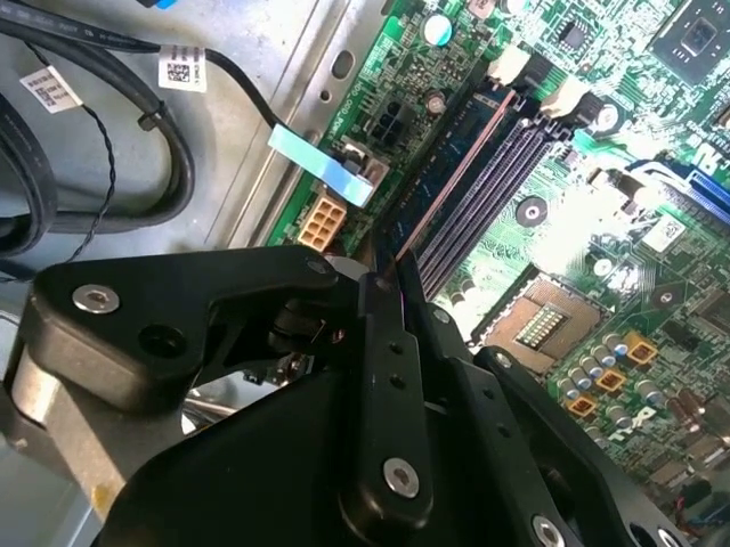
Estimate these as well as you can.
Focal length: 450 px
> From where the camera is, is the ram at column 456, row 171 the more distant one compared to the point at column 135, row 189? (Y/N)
N.
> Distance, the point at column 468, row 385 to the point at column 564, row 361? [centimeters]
Best guess: 13.2 centimeters.
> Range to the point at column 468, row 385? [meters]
It's about 0.091 meters away.
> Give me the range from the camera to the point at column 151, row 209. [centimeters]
Depth: 17.1 centimeters.
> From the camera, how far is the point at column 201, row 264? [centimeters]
Estimated at 9.0 centimeters.
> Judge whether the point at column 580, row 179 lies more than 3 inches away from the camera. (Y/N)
Y.
